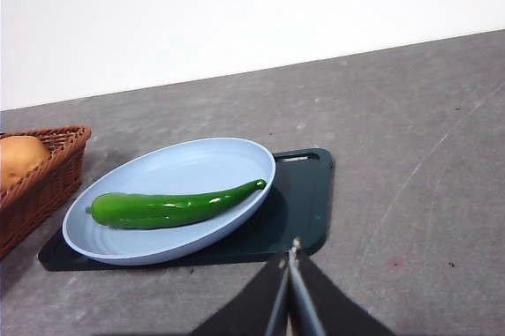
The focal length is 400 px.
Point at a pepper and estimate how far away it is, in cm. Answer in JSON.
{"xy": [172, 205], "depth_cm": 35.2}
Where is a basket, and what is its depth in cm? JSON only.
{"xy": [40, 179], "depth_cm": 40.0}
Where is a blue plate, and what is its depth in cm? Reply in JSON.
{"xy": [177, 160], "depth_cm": 45.7}
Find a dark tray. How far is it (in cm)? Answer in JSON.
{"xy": [305, 205], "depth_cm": 36.1}
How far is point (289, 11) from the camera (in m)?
0.692
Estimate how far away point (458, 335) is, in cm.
23.1
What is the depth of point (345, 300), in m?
0.095
